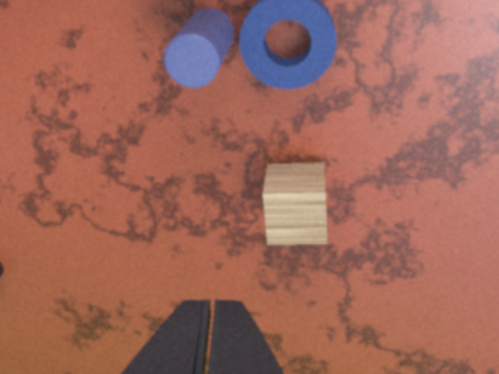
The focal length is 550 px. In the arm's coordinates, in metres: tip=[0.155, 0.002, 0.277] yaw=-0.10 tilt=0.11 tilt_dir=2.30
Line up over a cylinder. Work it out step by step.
Cylinder: at (199, 47)
Spot straight below the gripper: (280, 17)
Error right in the image ≈ -0.044 m
Error up in the image ≈ -0.006 m
Image right, in the arm's axes = (cos(yaw), sin(yaw)) = (cos(-0.10), sin(-0.10)) = (0.995, -0.100)
Image up, in the arm's axes = (-sin(yaw), cos(yaw)) = (0.100, 0.995)
Move = error right · image right + error up · image up = -0.044 · (0.995, -0.100) + (-0.006) · (0.100, 0.995) = (-0.044, -0.002) m
New position = tip + move = (0.155, 0.002) + (-0.044, -0.002) = (0.111, 0.000) m
Length of the move = √((-0.044)² + (-0.002)²) = 0.044 m
Lined up to begin with (within 0.02 m)? 0.044 ≥ 0.02, so no
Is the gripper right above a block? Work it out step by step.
Block: at (295, 203)
Spot straight below the gripper: (280, 17)
Error right in the image ≈ 0.015 m
Error up in the image ≈ -0.127 m
Image right, in the arm's axes = (cos(yaw), sin(yaw)) = (cos(-0.10), sin(-0.10)) = (0.995, -0.100)
Image up, in the arm's axes = (-sin(yaw), cos(yaw)) = (0.100, 0.995)
Move = error right · image right + error up · image up = 0.015 · (0.995, -0.100) + (-0.127) · (0.100, 0.995) = (0.002, -0.128) m
New position = tip + move = (0.155, 0.002) + (0.002, -0.128) = (0.157, -0.126) m
Length of the move = √(0.002² + (-0.128)²) = 0.128 m
Lined up (within 0.02 m)? 0.128 ≥ 0.02, so no
